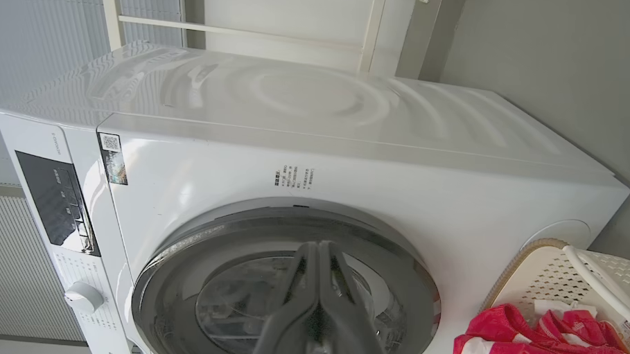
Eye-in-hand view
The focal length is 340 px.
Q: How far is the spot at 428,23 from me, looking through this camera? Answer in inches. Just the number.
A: 45.7
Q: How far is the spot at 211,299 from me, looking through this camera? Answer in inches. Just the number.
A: 21.3
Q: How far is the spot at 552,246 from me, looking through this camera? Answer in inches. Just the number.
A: 18.3
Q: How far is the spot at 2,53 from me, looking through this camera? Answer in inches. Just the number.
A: 44.6
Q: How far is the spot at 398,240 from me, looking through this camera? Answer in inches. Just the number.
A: 17.8
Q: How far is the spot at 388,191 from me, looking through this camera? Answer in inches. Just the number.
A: 17.8
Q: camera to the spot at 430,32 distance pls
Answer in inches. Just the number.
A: 45.3
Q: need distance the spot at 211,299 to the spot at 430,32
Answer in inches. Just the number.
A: 41.1
